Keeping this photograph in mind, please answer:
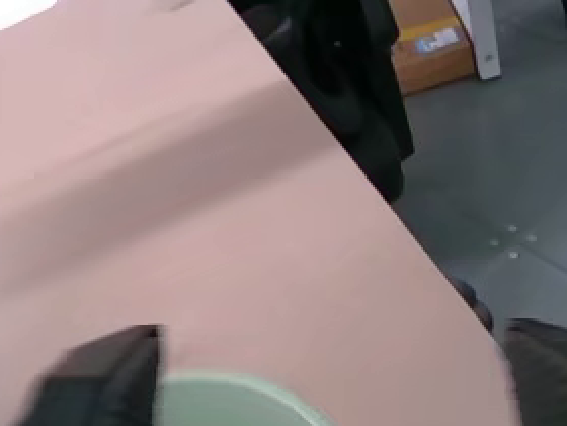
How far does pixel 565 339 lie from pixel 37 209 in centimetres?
34.0

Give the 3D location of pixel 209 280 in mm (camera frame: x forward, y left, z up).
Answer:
(315, 29, -27)

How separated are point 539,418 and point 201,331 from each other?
21.7 centimetres

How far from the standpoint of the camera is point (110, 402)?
7.5 cm

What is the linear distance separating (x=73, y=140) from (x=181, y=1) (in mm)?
155

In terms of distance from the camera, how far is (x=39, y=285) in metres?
0.347

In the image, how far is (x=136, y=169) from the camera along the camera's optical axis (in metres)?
0.391

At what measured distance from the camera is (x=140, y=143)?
1.341 ft

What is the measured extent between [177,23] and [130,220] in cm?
18.6

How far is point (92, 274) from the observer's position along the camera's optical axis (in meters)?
0.341

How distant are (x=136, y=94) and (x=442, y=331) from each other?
25.2 cm

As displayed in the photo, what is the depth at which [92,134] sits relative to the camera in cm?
43.0

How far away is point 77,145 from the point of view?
427 millimetres

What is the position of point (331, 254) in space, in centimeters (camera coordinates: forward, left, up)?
(30.5, -1.8, -1.6)

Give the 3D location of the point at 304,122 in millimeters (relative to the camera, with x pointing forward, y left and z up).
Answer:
(375, -10, 42)

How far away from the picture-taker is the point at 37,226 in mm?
381

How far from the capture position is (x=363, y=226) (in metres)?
0.311
